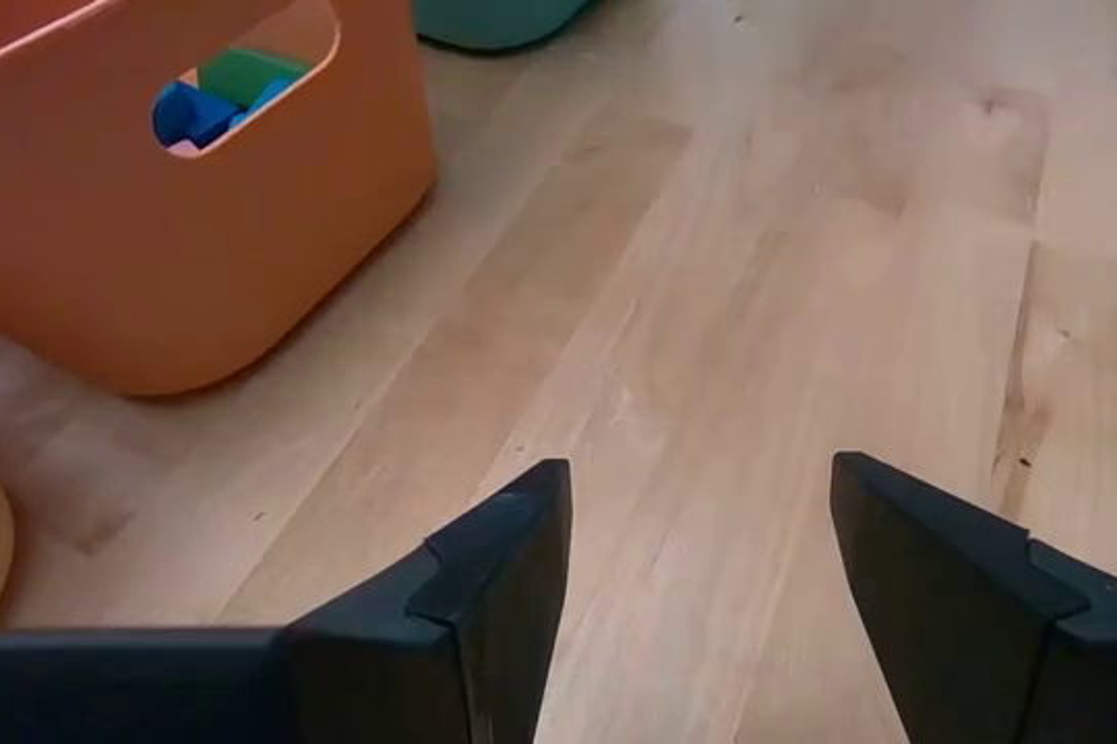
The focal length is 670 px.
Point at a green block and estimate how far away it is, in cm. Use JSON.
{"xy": [238, 73], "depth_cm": 29.5}
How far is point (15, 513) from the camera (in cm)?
20.2
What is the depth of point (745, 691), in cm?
16.8
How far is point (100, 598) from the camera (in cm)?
18.6
